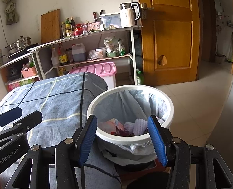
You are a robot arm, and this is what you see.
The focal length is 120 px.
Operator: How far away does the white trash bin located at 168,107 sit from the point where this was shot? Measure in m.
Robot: Roughly 0.305 m from the viewpoint.
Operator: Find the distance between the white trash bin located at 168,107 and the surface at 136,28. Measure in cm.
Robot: Close to 94.2 cm.
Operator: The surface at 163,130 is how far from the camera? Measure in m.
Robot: Looks like 0.091 m.
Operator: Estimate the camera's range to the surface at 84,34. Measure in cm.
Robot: 91.1 cm or so.
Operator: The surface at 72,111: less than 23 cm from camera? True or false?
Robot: False.
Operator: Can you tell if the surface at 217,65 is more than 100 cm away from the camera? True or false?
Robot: True.
